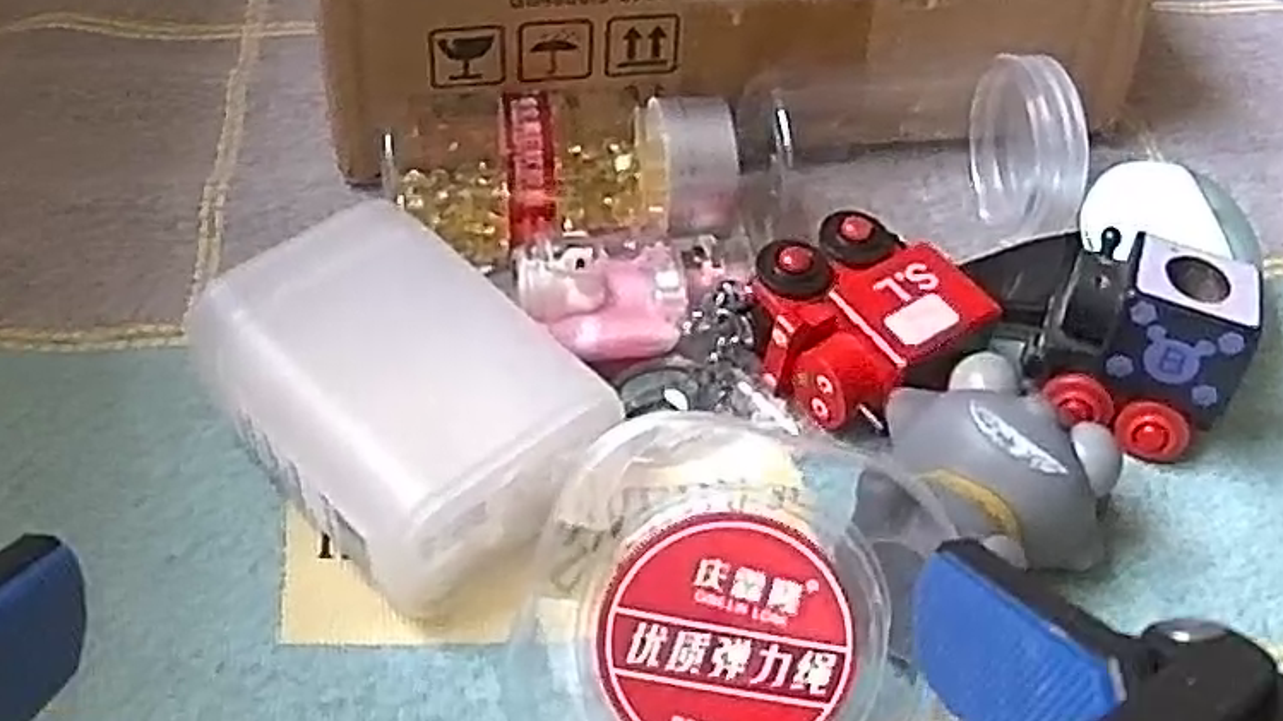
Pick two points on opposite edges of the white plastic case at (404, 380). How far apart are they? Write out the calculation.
Actual size ≈ 6.5 cm
Opposite edges: (287, 492), (499, 290)
Apparent size = √((499 − 287)² + (492 − 290)²) = 293 px
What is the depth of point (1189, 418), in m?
0.278
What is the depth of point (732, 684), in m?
0.198
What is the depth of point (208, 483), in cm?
29.2
